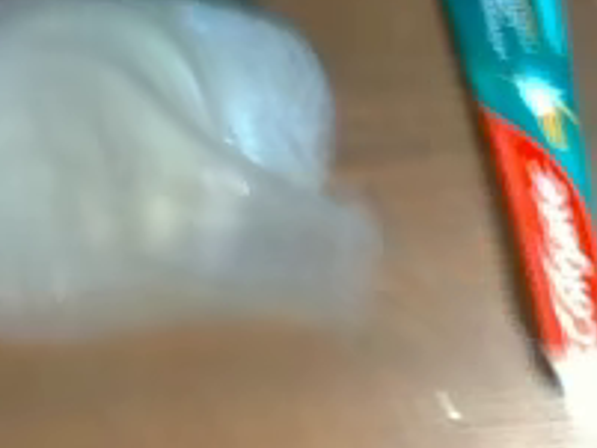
Operator: Guess how far the surface at (194, 378) is from the lens.
A. 0.172 m B. 0.285 m
Robot: B
Operator: So how far away from us is the surface at (438, 360) in this picture?
A. 0.106 m B. 0.290 m C. 0.175 m
Robot: B
Operator: Guess how far the surface at (441, 422) is from the lens.
A. 0.611 m B. 0.294 m C. 0.142 m D. 0.068 m
Robot: B
Operator: What distance separates the surface at (378, 197) from the camera?
A. 0.147 m B. 0.277 m C. 0.993 m D. 0.525 m
Robot: B
Operator: Could you tell me how far apart the surface at (438, 360) and the surface at (441, 422) really are? Answer in meters.
Robot: 0.020 m.
Operator: Tell me the distance from the camera to the surface at (369, 372).
A. 0.486 m B. 0.289 m
Robot: B
Operator: So how far away from us is the surface at (236, 446) in this picture?
A. 0.087 m B. 0.160 m C. 0.291 m
Robot: C
Operator: Based on this photo, what's the distance between the surface at (194, 378) and the surface at (473, 419)?
A. 0.043 m B. 0.085 m
Robot: B
